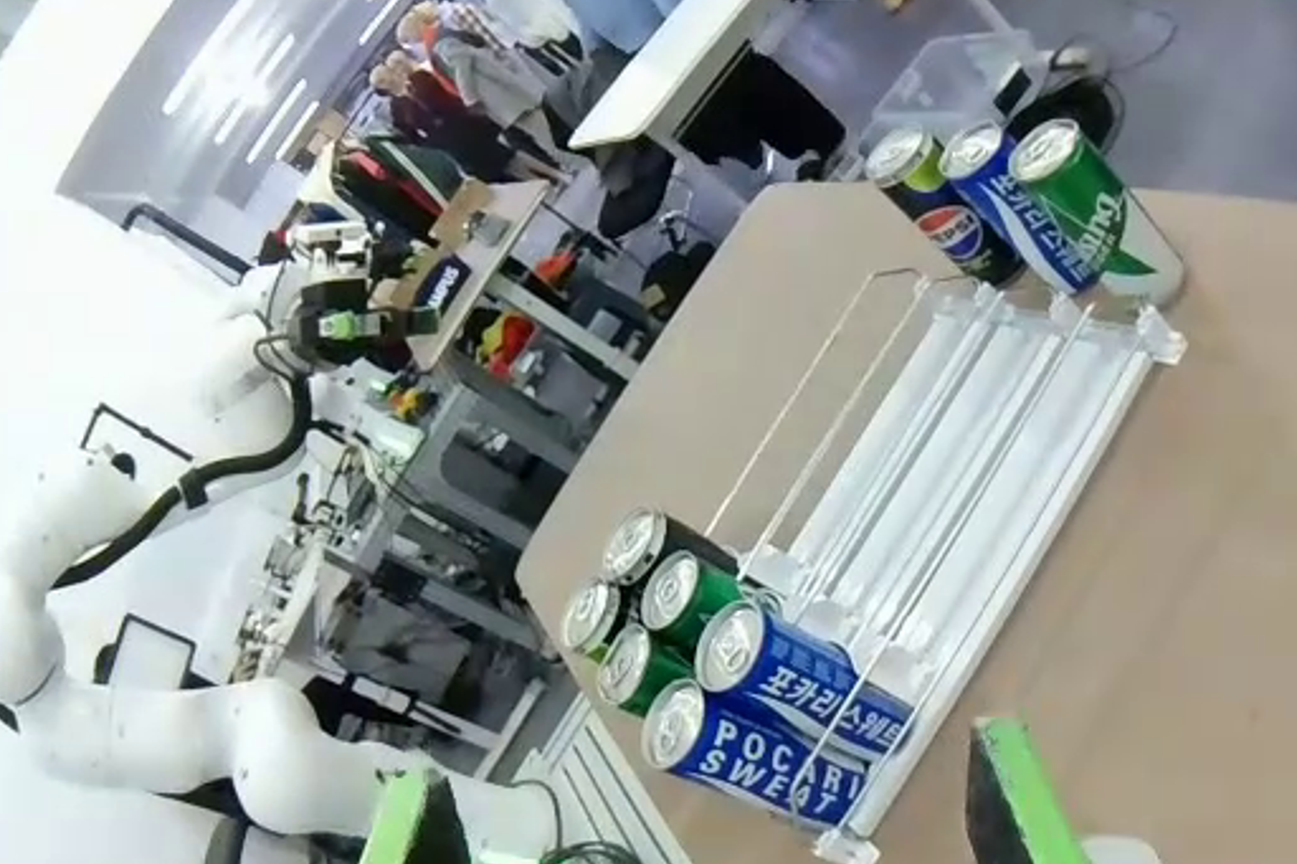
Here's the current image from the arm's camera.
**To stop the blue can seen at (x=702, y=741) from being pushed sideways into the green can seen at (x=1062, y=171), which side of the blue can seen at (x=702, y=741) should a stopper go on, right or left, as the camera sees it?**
right

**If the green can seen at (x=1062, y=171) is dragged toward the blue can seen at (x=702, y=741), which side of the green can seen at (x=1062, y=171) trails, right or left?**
right

